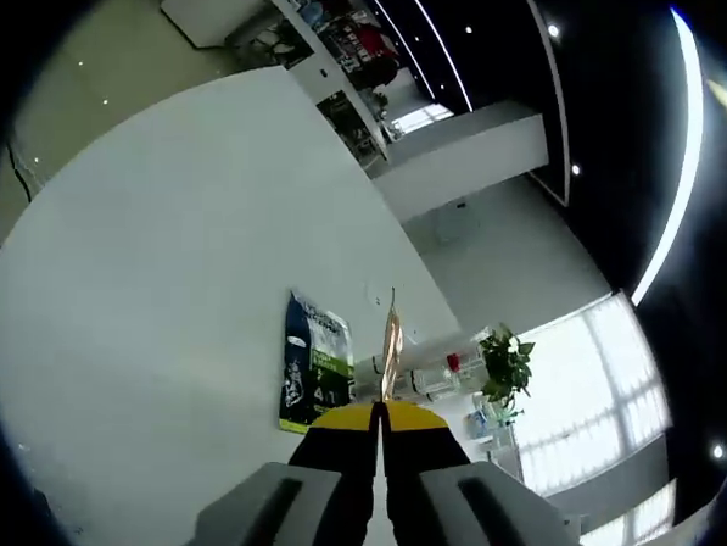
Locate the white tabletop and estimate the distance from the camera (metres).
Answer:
(157, 278), 0.146 metres

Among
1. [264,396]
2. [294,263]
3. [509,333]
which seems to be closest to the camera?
[264,396]

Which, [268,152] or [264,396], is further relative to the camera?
[268,152]

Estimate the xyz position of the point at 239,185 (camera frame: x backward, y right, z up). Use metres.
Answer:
(-0.269, -0.149, 0.104)

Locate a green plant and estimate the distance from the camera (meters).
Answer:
(505, 366), 0.938 meters

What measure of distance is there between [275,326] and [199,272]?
9.5 centimetres

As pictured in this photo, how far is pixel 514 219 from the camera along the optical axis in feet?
9.451

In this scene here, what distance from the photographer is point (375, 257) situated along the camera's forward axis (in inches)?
24.13

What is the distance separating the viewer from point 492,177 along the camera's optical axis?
97.51 inches

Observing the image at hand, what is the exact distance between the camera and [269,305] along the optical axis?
9.78 inches

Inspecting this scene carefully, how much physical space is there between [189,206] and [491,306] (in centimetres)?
282.2

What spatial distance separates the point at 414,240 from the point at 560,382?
253.9 cm

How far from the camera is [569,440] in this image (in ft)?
4.578

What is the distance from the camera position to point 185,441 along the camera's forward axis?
0.365 ft

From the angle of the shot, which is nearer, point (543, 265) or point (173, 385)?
point (173, 385)

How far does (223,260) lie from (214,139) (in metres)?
0.165

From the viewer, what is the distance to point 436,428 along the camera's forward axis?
0.076m

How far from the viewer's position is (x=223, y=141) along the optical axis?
263 millimetres

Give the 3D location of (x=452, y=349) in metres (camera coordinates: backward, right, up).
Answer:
(-0.270, 0.100, -0.086)

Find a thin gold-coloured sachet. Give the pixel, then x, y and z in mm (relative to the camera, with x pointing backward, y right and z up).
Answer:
(391, 340), at (-136, 15, -37)
